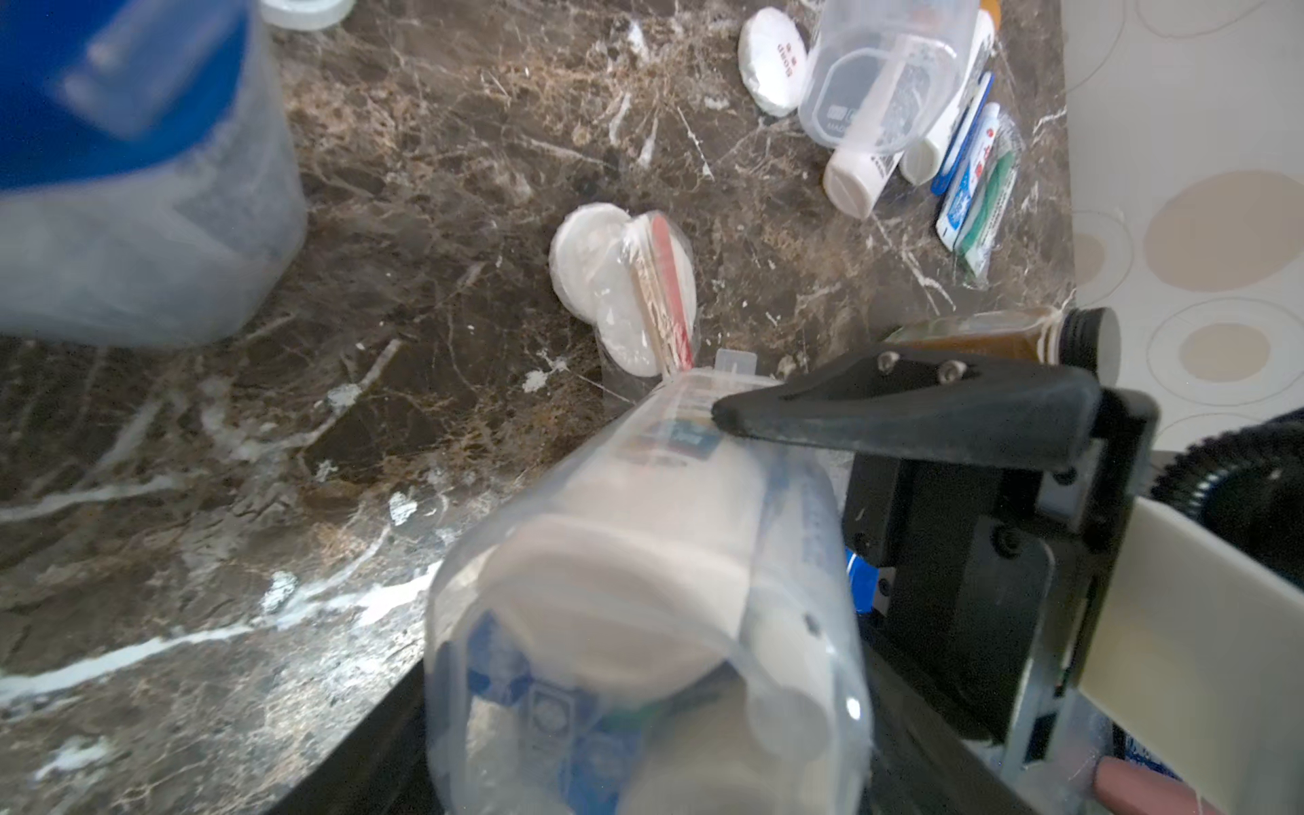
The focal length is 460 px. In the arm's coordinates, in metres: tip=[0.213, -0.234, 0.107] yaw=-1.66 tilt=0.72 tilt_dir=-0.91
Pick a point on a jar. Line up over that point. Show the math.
Jar: pixel (1043, 335)
Where the gripper would land: (510, 544)
Offset right in the picture ≈ 0.248 m
Offset up in the picture ≈ 0.083 m
Picture right, in the arm's axes = (cos(yaw), sin(yaw)) = (cos(-1.66), sin(-1.66)) = (-0.089, -0.996)
Picture up, in the arm's axes = (-sin(yaw), cos(yaw)) = (0.996, -0.089)
Move = offset right × picture right + offset up × picture up = 0.248 × (-0.089, -0.996) + 0.083 × (0.996, -0.089) = (0.061, -0.254) m
Goal = tip + move = (0.213, -0.234) + (0.061, -0.254) = (0.274, -0.488) m
Length of the move = √(0.061² + (-0.254)²) = 0.261 m
Already lined up (within 0.02 m)? 0.261 ≥ 0.02, so no
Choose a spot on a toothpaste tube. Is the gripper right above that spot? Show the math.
Toothpaste tube: pixel (962, 191)
Where the gripper would land: (510, 544)
Offset right in the picture ≈ 0.326 m
Offset up in the picture ≈ 0.197 m
Picture right, in the arm's axes = (cos(yaw), sin(yaw)) = (cos(-1.66), sin(-1.66)) = (-0.089, -0.996)
Picture up, in the arm's axes = (-sin(yaw), cos(yaw)) = (0.996, -0.089)
Move = offset right × picture right + offset up × picture up = 0.326 × (-0.089, -0.996) + 0.197 × (0.996, -0.089) = (0.167, -0.342) m
Goal = tip + move = (0.213, -0.234) + (0.167, -0.342) = (0.380, -0.576) m
Length of the move = √(0.167² + (-0.342)²) = 0.381 m
Lined up (within 0.02 m)? 0.381 ≥ 0.02, so no
